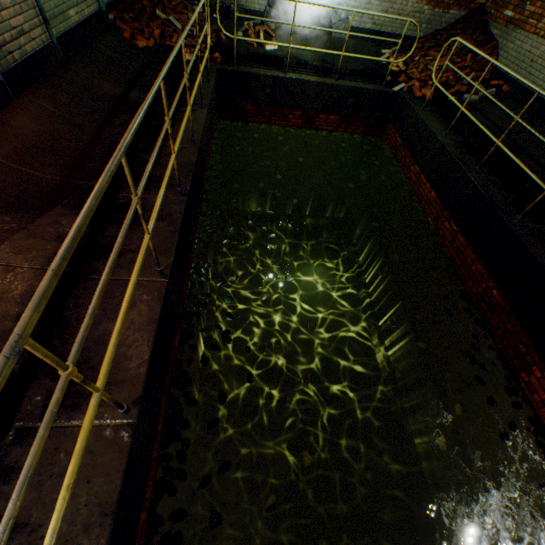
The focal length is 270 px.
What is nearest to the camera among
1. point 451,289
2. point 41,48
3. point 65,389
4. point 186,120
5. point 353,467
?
point 65,389

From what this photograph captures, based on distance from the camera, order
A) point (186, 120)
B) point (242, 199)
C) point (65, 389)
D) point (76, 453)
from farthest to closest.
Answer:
point (242, 199) > point (186, 120) > point (76, 453) > point (65, 389)

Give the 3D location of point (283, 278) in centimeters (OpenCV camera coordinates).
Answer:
(36, 22, 925)

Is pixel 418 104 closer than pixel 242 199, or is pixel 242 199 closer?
pixel 418 104

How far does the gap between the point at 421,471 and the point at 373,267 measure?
16.2 feet

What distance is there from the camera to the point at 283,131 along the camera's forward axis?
7.66m

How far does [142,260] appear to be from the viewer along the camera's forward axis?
7.00 feet

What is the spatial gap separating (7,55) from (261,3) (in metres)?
6.53

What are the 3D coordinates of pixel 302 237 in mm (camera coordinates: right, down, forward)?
(1115, -1304, 10055)

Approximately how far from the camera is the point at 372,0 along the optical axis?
723 cm

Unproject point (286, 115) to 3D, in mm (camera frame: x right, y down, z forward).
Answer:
(377, -4221, 7320)

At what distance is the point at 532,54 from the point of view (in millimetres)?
6039

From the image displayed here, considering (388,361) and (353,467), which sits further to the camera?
(388,361)

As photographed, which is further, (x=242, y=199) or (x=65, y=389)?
(x=242, y=199)

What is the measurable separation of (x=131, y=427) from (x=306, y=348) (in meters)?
6.31

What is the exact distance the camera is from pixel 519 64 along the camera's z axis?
6328 millimetres

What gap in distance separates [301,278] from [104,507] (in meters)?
7.99

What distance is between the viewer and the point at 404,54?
7895 mm

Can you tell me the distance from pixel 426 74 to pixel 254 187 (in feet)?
18.6

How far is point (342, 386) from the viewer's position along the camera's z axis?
7.09 meters

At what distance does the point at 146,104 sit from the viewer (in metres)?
2.10

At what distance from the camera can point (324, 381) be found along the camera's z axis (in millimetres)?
7281

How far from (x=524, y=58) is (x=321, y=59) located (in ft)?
15.3
